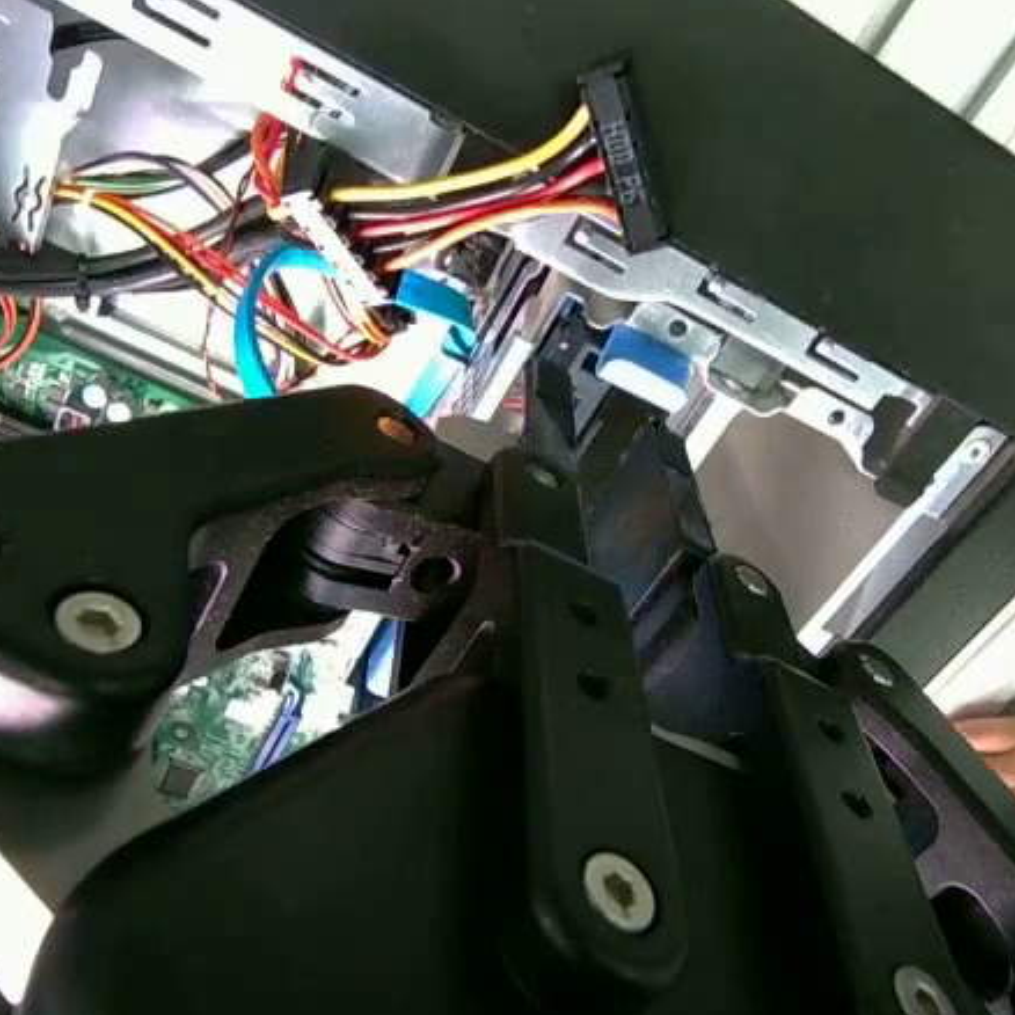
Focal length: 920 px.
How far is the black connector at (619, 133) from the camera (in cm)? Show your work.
Physical size: about 2.3 cm
Edges: (601, 68), (651, 247)
Size in the image = sqrt((651 - 601)^2 + (247 - 68)^2) = 186 px
Distance from the camera = focal length * physical size / size in the image = 920 * 2.3 / 186 = 11.4 cm
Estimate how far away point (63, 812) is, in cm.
6.6
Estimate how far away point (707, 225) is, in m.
0.139
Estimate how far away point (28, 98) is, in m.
0.233
